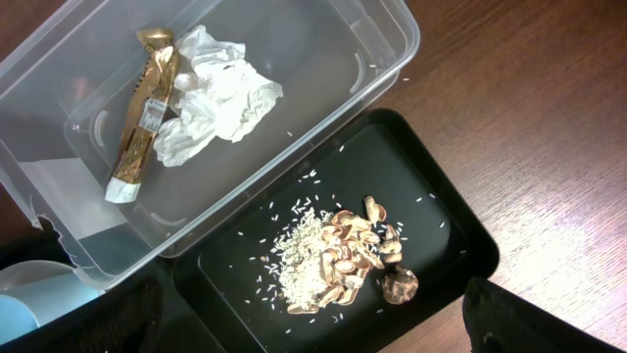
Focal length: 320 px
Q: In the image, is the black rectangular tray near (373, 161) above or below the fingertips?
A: above
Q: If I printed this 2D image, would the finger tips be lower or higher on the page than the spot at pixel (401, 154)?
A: lower
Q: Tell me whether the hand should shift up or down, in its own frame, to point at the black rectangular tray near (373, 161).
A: down
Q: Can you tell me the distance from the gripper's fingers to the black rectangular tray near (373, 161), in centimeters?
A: 24.0 cm
